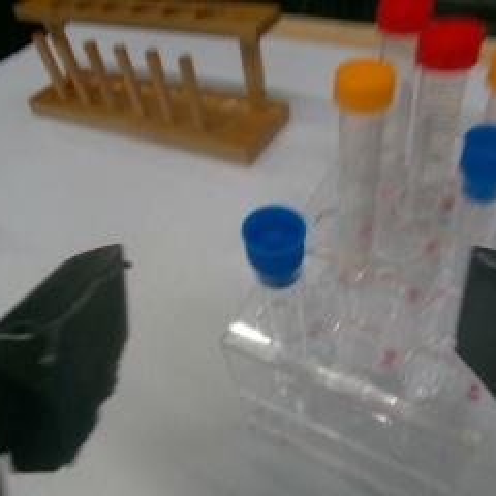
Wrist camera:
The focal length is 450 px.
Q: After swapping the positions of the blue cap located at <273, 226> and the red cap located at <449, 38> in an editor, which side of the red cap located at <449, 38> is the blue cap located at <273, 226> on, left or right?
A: Right
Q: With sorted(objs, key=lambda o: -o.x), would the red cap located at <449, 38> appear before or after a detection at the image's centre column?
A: Before
